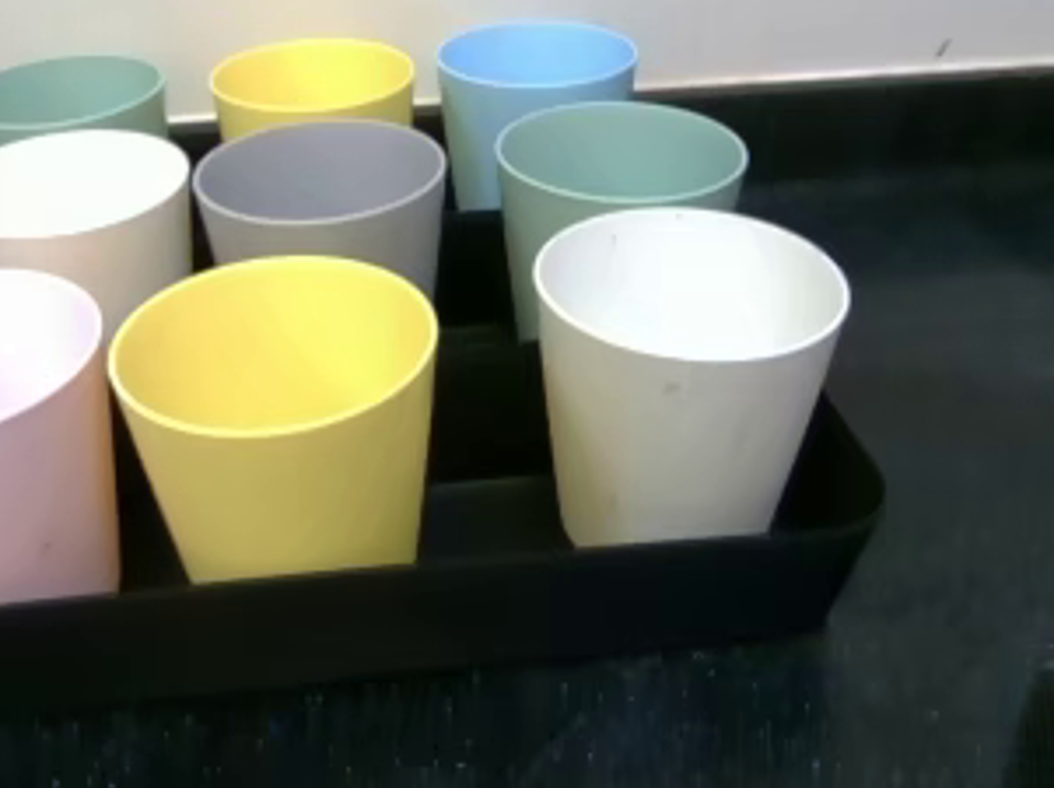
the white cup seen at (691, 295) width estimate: 2.5 in
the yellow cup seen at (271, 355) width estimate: 2.5 in
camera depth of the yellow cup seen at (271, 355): 11.5 in
